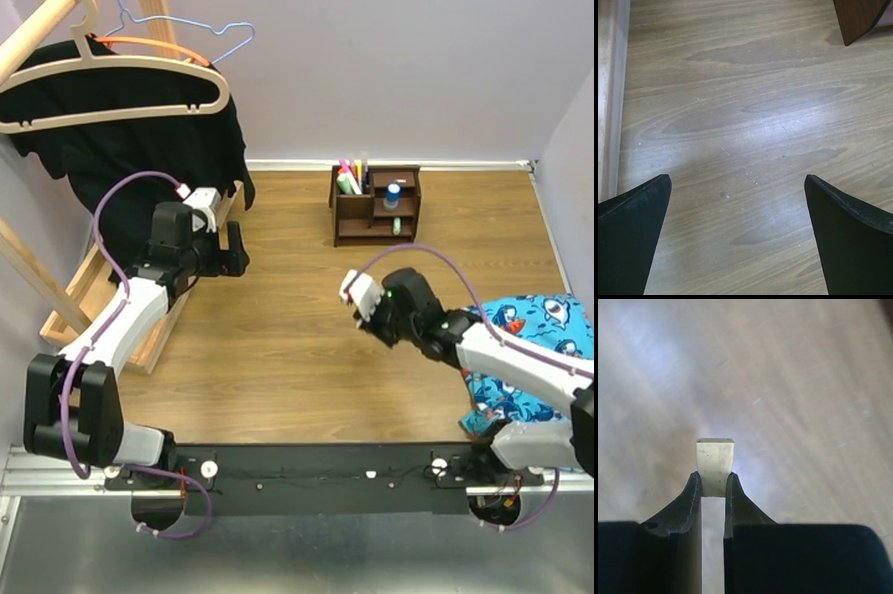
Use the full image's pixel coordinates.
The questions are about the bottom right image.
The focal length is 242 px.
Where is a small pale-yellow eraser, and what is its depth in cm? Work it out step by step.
Location: (715, 458)
Edges: (697, 467), (732, 467)
Apparent size = 732 − 697 = 35 px
True size ≈ 2.0 cm
Depth = focal length × true size / apparent size = 242 × 2.0 / 35 = 13.8 cm
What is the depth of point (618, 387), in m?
0.193
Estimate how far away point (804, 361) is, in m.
0.228
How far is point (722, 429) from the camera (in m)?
0.216
